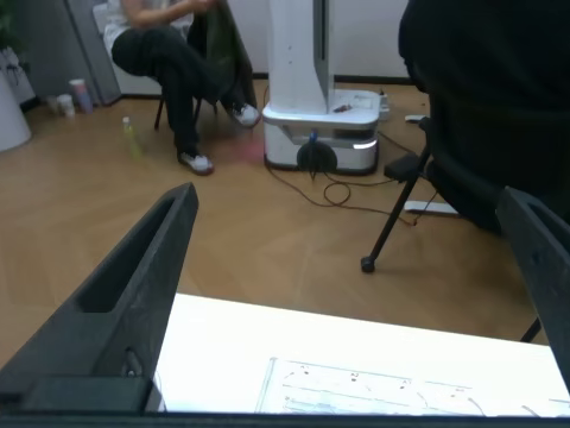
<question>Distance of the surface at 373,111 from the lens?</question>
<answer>Around 1.83 meters.</answer>
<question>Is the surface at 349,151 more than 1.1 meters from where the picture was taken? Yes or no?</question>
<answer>yes</answer>
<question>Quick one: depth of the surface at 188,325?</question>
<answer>0.40 meters, roughly.</answer>
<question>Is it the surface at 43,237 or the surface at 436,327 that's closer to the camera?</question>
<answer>I'd say the surface at 436,327.</answer>
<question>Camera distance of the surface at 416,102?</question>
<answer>About 2.66 meters from the camera.</answer>
